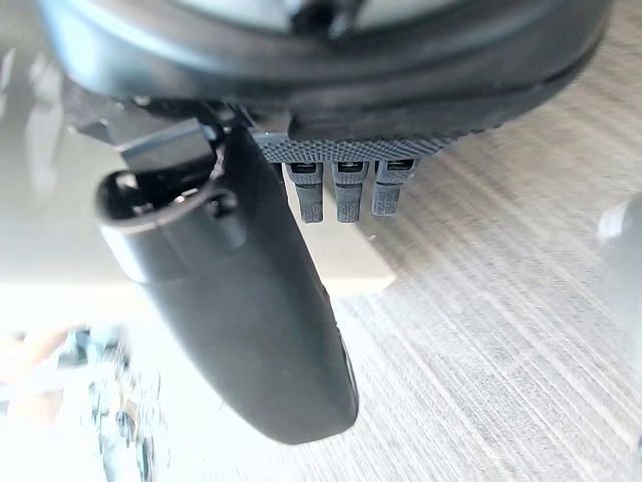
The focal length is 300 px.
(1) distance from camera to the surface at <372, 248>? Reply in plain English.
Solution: The surface at <372, 248> appears at a camera distance of 71.7cm.
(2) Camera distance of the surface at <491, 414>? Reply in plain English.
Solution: From the viewpoint of this photo, the surface at <491, 414> is 59.3cm away.
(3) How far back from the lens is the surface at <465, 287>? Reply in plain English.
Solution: Seen from the camera, the surface at <465, 287> lies at a depth of 62.7cm.
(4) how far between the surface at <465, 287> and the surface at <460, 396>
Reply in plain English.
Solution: The surface at <465, 287> and the surface at <460, 396> are 22.5cm apart.
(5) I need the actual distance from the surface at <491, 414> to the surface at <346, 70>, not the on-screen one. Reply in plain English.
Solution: A straight line from the surface at <491, 414> to the surface at <346, 70> would be 72.9cm long.
